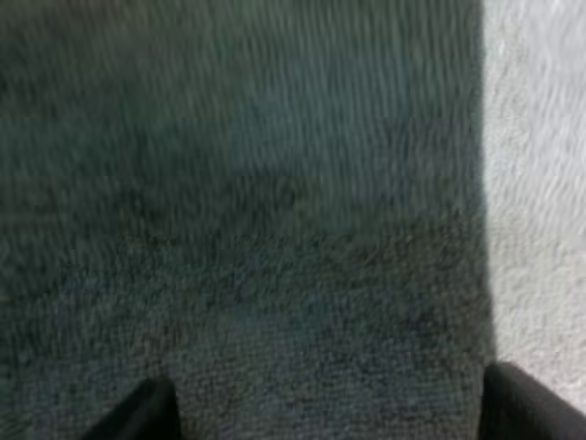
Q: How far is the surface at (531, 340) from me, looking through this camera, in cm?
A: 14.0 cm from the camera.
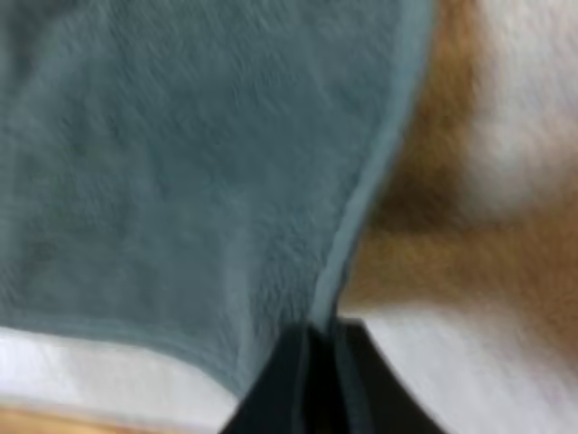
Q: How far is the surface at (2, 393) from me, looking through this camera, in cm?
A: 35.5 cm from the camera.
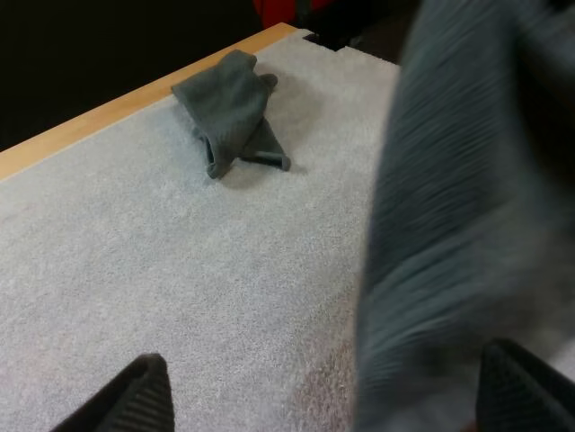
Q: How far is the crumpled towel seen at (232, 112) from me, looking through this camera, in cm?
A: 58.9 cm from the camera.
